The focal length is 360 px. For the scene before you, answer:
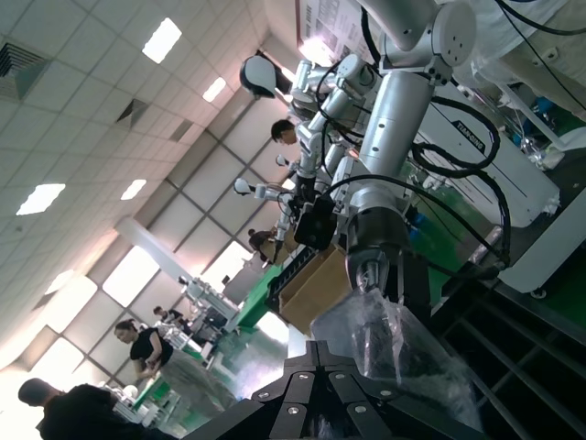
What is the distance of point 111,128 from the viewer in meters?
4.76

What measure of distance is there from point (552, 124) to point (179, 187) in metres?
6.28

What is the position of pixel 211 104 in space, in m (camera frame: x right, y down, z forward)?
(-1.505, -2.147, 6.791)

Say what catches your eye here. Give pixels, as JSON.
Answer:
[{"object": "packaging", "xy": [403, 353]}]

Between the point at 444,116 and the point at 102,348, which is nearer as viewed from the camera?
the point at 444,116

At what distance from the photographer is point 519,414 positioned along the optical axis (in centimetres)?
34.9

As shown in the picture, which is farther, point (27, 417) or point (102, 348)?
point (102, 348)

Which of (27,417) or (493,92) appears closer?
(493,92)

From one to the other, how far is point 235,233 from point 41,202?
338.1 centimetres

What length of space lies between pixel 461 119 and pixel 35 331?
836.2 cm

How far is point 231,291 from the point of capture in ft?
22.37

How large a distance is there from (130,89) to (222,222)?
3.23 meters

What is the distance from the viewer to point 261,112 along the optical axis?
7.03 m

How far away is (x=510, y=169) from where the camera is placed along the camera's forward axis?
144.9 centimetres

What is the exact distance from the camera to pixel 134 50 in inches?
162.10

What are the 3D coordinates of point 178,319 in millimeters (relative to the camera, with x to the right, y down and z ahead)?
(-2082, 1853, 6581)

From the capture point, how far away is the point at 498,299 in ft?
1.54

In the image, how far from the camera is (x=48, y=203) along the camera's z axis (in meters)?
4.72
